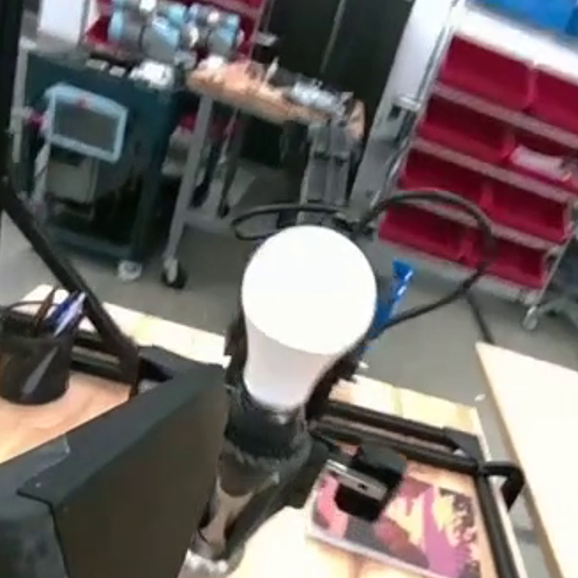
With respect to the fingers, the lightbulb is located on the left.
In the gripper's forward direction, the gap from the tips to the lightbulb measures thirteen centimetres.
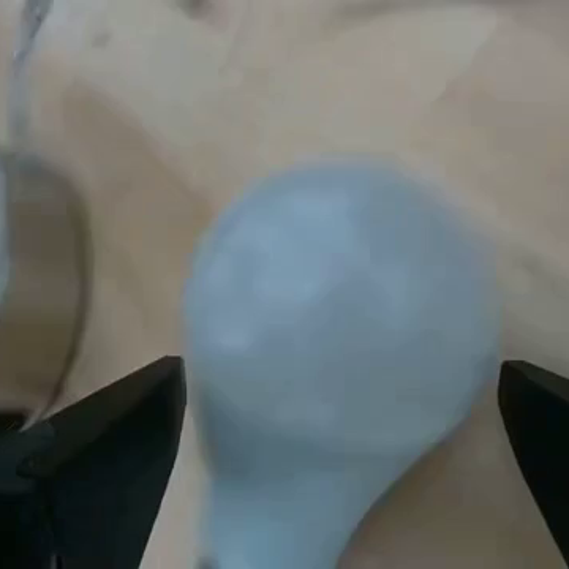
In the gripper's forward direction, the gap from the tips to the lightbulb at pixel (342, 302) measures three centimetres.
